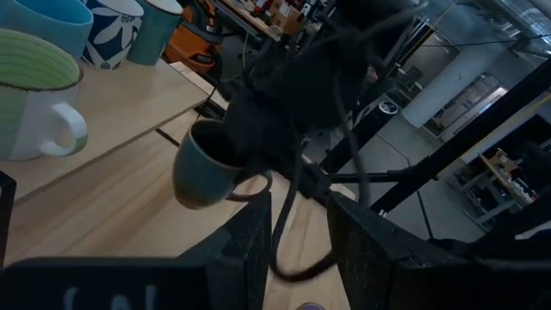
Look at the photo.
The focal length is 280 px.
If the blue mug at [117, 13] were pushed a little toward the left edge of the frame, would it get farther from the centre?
Yes
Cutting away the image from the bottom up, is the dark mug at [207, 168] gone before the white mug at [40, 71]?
Yes
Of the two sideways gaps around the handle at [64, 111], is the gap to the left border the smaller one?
Yes
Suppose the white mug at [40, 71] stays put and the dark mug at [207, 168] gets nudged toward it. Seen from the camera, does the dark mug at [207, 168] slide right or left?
Left
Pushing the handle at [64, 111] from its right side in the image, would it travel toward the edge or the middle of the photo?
The edge
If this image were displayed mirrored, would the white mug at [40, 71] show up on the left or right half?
Right
